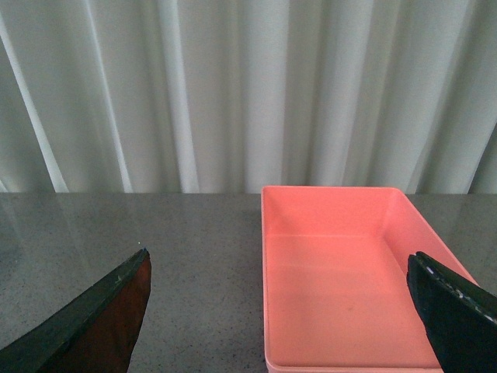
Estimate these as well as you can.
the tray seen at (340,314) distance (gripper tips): 36.1 centimeters
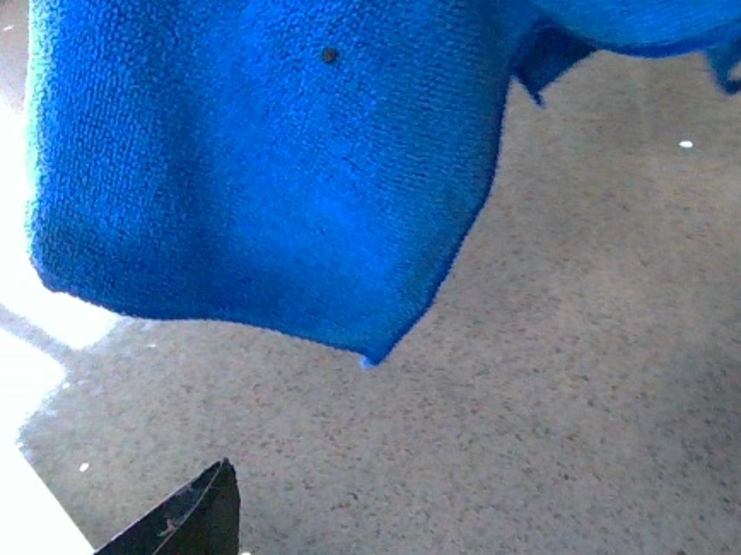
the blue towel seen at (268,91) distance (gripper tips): 14.5 centimeters
